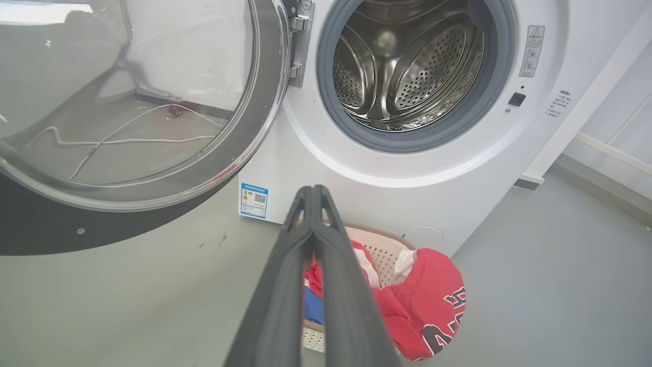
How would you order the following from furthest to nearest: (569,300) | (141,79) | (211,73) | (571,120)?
(571,120), (569,300), (211,73), (141,79)

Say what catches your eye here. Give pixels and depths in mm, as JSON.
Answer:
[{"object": "door", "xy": [152, 224], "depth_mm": 345}]

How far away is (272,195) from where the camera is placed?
0.630 m

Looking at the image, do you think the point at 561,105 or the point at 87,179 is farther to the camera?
the point at 561,105

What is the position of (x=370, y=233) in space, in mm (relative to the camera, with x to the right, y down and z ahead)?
(107, 133, 579)

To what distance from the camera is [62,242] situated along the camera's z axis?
26.5 cm

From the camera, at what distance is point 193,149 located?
33.4cm

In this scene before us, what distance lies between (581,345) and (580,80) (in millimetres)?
681

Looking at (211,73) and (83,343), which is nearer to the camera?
(211,73)

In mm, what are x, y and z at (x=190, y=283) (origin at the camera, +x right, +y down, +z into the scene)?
(-294, 237, 544)

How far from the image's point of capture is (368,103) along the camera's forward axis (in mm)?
867

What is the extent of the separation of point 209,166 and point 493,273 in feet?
2.791

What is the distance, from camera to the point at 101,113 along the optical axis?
0.789ft

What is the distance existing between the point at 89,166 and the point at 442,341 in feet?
1.651

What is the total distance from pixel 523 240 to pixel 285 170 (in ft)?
3.032

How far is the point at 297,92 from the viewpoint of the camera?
0.492 metres

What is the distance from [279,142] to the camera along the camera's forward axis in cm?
53.9

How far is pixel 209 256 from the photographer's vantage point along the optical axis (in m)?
0.604
